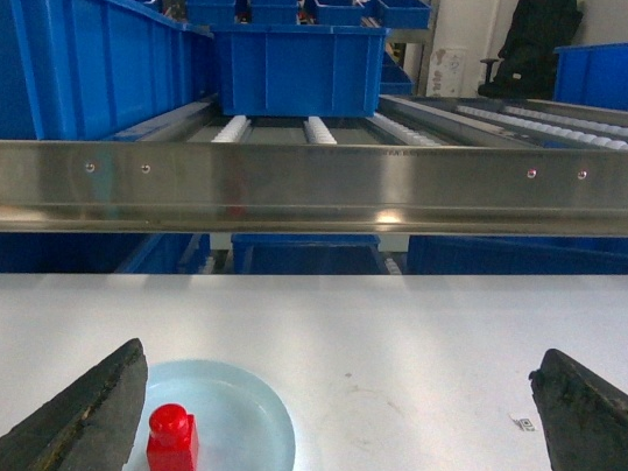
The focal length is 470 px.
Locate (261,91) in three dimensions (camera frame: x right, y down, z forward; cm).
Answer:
(-10.7, -29.2, 95.5)

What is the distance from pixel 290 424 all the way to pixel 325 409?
1.89 inches

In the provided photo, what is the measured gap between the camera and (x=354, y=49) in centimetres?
94.3

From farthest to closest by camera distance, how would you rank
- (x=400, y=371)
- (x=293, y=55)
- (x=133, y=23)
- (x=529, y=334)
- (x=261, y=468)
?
(x=293, y=55) > (x=133, y=23) > (x=529, y=334) > (x=400, y=371) > (x=261, y=468)

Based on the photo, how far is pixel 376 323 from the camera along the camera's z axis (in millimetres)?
519

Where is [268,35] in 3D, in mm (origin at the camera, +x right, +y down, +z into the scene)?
(-89, -387, 912)

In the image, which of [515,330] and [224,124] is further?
[224,124]

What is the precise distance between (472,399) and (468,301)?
165mm

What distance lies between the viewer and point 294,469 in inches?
13.01

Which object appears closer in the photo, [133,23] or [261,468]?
[261,468]

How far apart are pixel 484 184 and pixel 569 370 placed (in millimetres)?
465

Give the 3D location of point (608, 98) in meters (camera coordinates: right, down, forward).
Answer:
(0.749, -0.348, 1.218)

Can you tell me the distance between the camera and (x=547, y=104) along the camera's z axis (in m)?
1.370

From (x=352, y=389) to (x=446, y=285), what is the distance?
23.0 centimetres

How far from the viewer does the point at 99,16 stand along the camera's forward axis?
0.542m

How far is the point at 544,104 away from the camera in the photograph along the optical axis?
138.8 centimetres

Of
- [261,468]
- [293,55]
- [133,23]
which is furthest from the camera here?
[293,55]

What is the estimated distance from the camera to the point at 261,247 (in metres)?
1.279

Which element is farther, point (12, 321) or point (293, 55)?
point (293, 55)

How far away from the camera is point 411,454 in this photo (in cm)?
36.9

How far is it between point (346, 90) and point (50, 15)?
2.061 feet

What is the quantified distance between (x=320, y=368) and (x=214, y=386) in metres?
0.103

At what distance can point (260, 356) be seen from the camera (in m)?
0.461
